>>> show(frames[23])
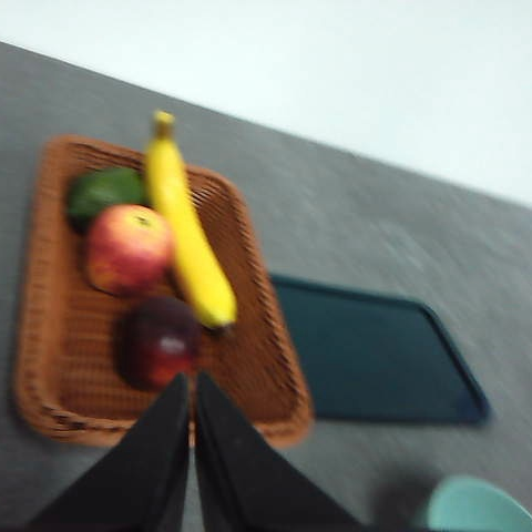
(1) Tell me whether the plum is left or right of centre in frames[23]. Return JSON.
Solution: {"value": "left"}
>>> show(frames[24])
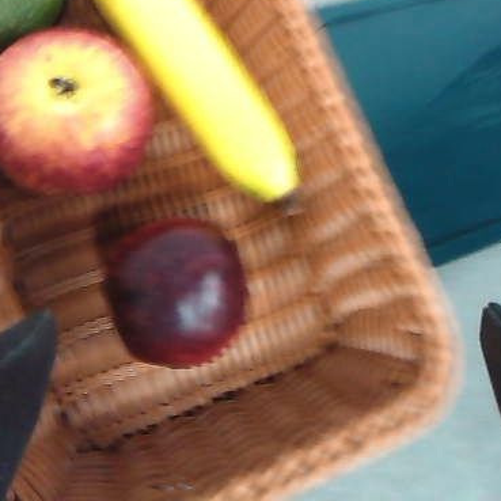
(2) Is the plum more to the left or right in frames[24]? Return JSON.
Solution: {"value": "left"}
